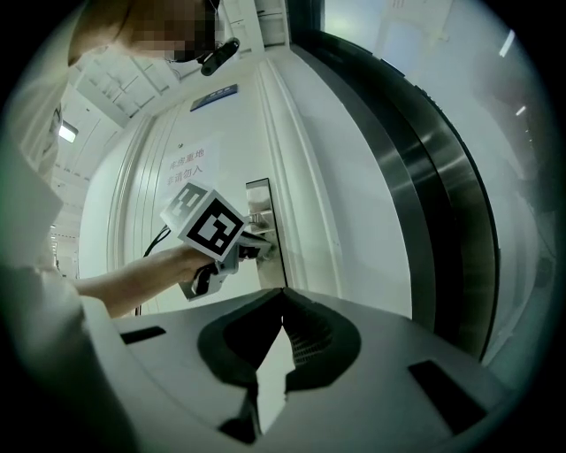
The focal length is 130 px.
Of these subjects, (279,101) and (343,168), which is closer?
(343,168)

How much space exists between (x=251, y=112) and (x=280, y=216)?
472mm

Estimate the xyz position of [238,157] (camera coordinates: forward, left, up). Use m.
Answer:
(0.409, 0.150, 0.228)

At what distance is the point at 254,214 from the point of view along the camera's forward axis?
13.49 inches

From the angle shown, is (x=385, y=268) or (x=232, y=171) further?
(x=232, y=171)

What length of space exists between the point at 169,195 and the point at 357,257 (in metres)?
0.66

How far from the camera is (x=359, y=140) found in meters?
0.34

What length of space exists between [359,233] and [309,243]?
0.13 m

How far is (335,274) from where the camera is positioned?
25.4 cm

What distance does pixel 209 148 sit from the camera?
0.44 m

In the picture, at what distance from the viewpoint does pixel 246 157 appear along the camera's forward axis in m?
0.40

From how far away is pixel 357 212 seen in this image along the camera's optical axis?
11.88 inches

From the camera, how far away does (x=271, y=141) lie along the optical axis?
0.37 m

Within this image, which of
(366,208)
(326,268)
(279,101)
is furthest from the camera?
(279,101)

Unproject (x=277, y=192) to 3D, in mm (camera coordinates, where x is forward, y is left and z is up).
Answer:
(355, 16, 87)

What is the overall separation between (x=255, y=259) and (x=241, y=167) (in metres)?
0.29

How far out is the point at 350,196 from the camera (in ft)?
1.02

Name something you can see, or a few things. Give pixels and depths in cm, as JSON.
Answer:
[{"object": "printed notice", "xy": [187, 165], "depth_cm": 44.0}, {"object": "plate", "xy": [259, 198], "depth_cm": 36.4}]
